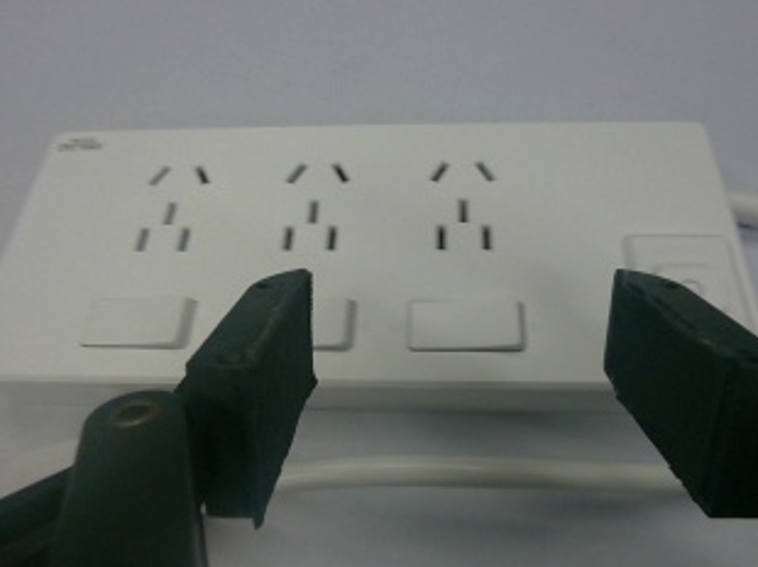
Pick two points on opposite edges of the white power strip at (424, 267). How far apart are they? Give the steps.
Actual size ≈ 21.2 cm
Edges: (1, 267), (744, 267)
Size in pixels = 744 - 1 = 743 px
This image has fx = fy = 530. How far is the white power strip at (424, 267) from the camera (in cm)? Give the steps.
Depth = focal length × actual size / size in pixels = 530 × 21.2 / 743 = 15.1 cm
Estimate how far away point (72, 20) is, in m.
0.249
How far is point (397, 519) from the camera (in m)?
0.141
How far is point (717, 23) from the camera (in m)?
0.222
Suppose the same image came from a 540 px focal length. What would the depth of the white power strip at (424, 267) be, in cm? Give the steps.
Depth = focal length × actual size / size in pixels = 540 × 21.2 / 743 = 15.4 cm
